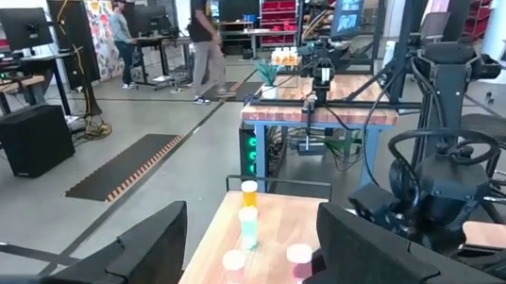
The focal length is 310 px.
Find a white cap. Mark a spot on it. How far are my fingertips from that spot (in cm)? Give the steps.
Where the fingertips would meet: pixel (258, 217), depth ≈ 11.0 cm
White cap: pixel (298, 251), depth ≈ 33.8 cm
Ahead = object depth - fingertip depth = 33.8 - 11.0 = 22.8 cm
Right of the fingertips ≈ 6.5 cm
Down from the fingertips ≈ 7.8 cm
Total distance = √(ahead² + right² + down²) = √(22.8² + 6.5² + 7.8²) = 25.0 cm
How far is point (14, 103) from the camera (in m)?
3.72
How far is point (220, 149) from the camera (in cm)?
345.3
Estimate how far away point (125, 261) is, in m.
0.06
